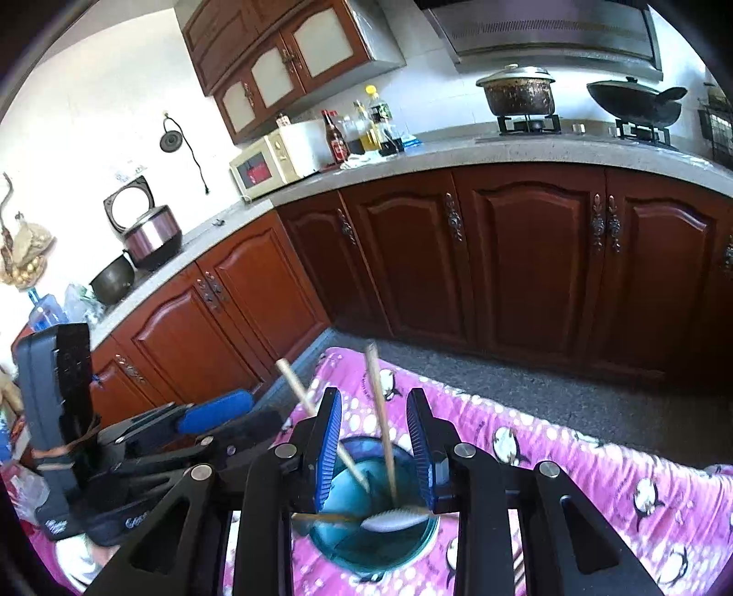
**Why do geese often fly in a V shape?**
Flying in a V lets each bird save energy by using the lift from the air moved by the bird ahead.

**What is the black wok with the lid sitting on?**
A gas burner on the counter.

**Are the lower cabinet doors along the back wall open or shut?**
They are shut.

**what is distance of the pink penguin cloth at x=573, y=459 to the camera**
21.7 centimetres or so.

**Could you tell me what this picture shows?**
A black gripper is held over a teal container with sticks or utensils in it on a patterned pink cloth, in a kitchen with reddish-brown wooden cabinets.

